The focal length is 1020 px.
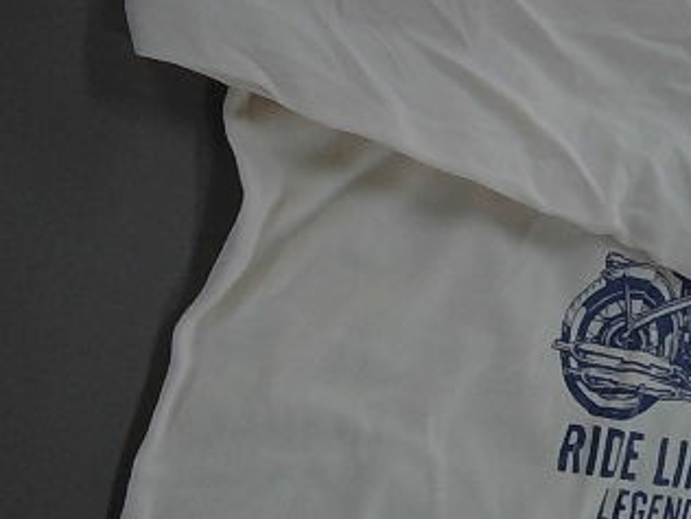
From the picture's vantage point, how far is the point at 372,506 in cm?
31.2

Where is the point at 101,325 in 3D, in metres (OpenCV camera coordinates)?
(-0.065, 0.018, 0.286)

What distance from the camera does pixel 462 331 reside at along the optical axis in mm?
322

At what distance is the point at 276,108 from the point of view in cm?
30.0

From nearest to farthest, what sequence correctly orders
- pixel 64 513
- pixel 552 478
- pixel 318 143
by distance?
pixel 64 513 < pixel 318 143 < pixel 552 478

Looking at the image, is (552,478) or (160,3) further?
(552,478)

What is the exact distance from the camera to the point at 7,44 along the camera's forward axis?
279mm

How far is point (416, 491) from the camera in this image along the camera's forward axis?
0.317 meters

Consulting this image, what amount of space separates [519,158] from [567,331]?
0.061 m

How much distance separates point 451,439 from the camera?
321mm

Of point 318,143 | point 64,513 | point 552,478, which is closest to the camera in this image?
point 64,513

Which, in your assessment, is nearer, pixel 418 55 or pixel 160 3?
pixel 160 3

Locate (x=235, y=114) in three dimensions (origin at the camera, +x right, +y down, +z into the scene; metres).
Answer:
(-0.031, -0.041, 0.297)

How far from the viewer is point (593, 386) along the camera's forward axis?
33.9cm

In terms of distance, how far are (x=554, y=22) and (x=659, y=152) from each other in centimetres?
5.9

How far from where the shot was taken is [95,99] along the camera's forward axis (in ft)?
0.941

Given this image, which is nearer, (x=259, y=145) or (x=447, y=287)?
(x=259, y=145)

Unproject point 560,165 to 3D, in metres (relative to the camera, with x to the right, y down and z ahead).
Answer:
(0.071, -0.031, 0.329)

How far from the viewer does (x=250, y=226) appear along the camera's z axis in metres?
0.297

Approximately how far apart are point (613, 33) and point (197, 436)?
0.616 feet

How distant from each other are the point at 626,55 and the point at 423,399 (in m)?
0.136

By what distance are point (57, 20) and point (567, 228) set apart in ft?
0.548

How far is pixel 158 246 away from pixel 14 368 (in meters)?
0.049
